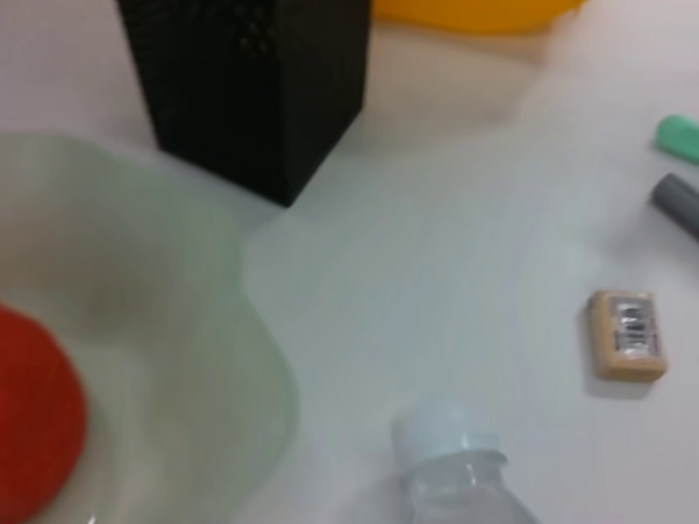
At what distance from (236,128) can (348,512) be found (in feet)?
0.495

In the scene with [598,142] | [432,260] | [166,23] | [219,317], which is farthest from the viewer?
[598,142]

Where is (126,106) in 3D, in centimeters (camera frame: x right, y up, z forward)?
(-10.7, 7.5, 34.0)

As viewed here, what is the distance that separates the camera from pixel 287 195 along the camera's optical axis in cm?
30.3

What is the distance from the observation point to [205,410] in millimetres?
235

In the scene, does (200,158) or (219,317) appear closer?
(219,317)

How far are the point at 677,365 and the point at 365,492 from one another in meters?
0.129

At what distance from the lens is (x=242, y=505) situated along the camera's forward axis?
24.2 centimetres

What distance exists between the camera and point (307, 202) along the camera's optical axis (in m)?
0.312

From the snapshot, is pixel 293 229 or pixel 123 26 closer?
pixel 123 26

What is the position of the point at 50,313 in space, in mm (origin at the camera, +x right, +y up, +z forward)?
(-115, -20, 273)

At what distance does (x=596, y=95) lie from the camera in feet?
1.154

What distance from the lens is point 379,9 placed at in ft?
1.214

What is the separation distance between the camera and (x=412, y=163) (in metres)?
0.326

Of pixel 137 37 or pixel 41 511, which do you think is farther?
pixel 137 37

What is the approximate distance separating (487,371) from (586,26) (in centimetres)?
21.0

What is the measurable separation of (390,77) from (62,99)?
16.0 centimetres

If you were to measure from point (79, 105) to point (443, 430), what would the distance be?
0.229m

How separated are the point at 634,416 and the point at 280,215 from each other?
0.160 meters

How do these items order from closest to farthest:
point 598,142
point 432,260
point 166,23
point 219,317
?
point 219,317 < point 166,23 < point 432,260 < point 598,142

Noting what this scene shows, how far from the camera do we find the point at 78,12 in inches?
14.82

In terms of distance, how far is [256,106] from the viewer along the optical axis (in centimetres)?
26.5

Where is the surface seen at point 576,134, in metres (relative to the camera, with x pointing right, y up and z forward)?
(0.106, 0.060, 0.338)
